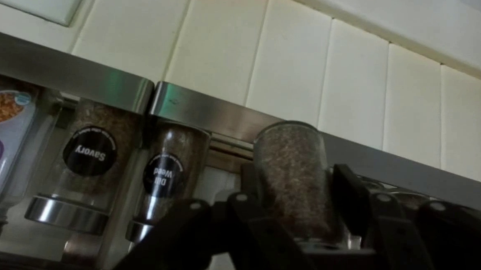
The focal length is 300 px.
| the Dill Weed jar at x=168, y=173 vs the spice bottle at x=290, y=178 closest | the spice bottle |
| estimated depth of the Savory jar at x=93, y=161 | 181 millimetres |
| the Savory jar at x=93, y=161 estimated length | 76 millimetres |
